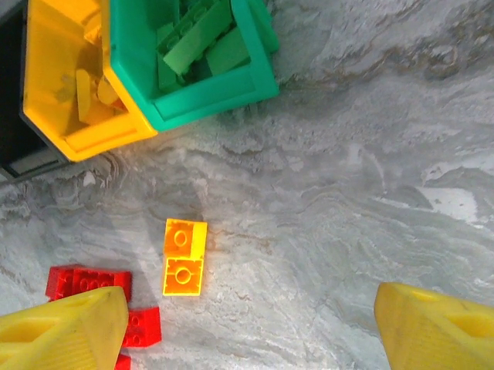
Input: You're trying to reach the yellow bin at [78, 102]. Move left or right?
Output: left
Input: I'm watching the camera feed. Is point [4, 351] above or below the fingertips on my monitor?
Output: below
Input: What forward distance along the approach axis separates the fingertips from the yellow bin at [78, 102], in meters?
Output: 0.266 m
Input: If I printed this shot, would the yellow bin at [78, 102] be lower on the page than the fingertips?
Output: no
